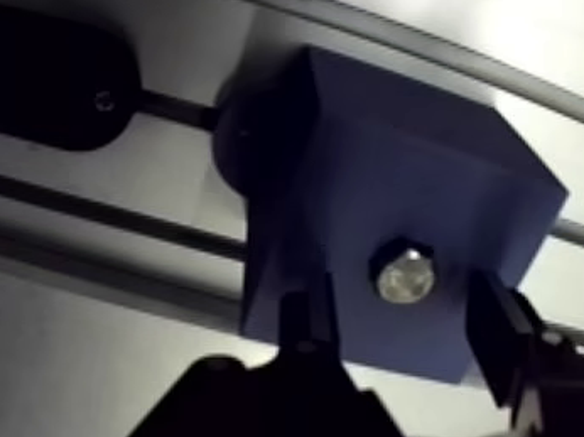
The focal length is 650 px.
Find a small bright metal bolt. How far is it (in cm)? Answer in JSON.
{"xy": [404, 275], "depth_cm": 17.7}
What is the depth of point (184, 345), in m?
0.269
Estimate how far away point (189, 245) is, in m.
0.261
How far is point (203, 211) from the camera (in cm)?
25.1
